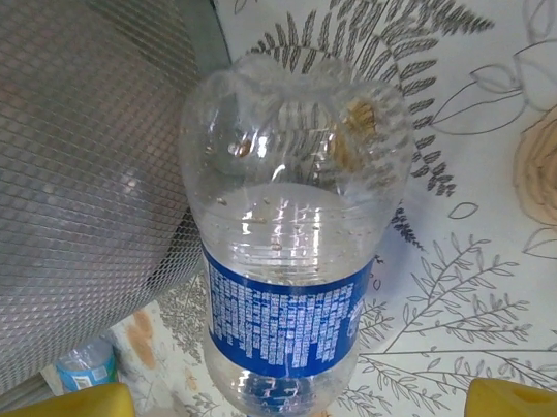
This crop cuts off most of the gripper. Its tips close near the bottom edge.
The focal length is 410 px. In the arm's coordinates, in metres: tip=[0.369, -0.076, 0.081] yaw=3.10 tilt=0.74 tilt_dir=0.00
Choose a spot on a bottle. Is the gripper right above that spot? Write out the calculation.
Bottle: pixel (89, 365)
Going straight down, the gripper lands at: (432, 280)
Error right in the image ≈ -0.306 m
Error up in the image ≈ -0.202 m
Image right, in the arm's axes = (cos(yaw), sin(yaw)) = (cos(3.10), sin(3.10)) = (-0.999, 0.042)
Image up, in the arm's axes = (-sin(yaw), cos(yaw)) = (-0.042, -0.999)
Move = error right · image right + error up · image up = -0.306 · (-0.999, 0.042) + (-0.202) · (-0.042, -0.999) = (0.314, 0.189) m
Goal = tip + move = (0.369, -0.076) + (0.314, 0.189) = (0.683, 0.113) m
Length of the move = √(0.314² + 0.189²) = 0.366 m
Lined up (within 0.02 m)? 0.366 ≥ 0.02, so no
